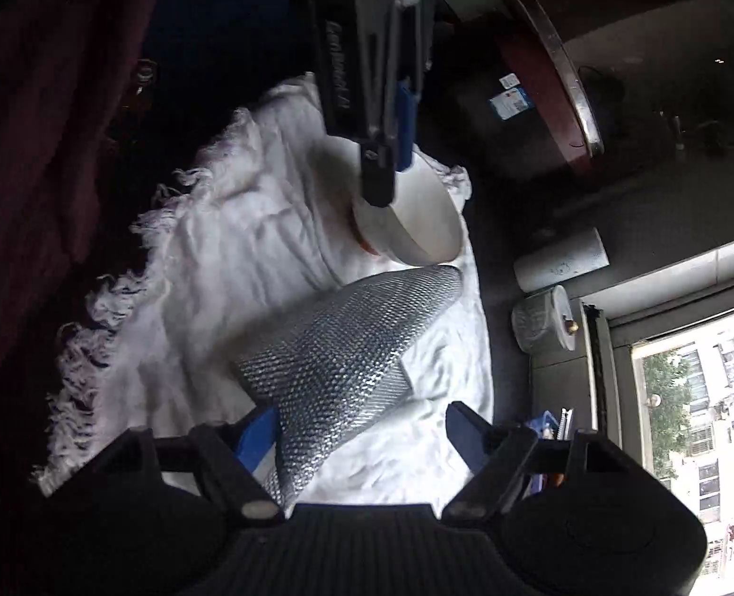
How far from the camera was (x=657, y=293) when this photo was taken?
0.488m

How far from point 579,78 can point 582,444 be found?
0.591 meters

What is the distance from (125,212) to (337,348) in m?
0.142

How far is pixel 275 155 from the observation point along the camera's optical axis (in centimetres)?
26.2

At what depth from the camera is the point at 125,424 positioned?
5.13 inches

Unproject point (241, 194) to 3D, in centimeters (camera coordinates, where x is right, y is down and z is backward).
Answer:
(-8.5, -7.2, -22.4)

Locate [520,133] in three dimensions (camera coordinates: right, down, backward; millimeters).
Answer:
(266, -292, -529)

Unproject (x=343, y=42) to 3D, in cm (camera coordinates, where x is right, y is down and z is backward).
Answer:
(-0.7, -8.2, -9.1)

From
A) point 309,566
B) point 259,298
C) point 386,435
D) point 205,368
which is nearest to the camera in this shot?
point 309,566

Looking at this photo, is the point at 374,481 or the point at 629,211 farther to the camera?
the point at 629,211

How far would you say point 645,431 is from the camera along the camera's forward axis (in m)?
0.415

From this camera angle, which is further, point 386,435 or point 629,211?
point 629,211

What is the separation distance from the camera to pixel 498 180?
24.96 inches

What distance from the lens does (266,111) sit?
0.276 meters

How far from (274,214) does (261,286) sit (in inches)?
2.31

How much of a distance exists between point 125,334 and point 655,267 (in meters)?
0.700

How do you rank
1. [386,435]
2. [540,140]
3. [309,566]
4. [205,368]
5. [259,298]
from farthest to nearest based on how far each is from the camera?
[540,140], [386,435], [259,298], [205,368], [309,566]

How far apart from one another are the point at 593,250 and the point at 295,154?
50.8 cm

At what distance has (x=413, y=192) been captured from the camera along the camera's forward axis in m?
0.314

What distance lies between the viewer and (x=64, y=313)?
12.1 centimetres

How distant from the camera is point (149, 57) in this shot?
27.63 inches

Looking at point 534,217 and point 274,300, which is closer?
point 274,300

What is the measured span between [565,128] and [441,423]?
0.527m
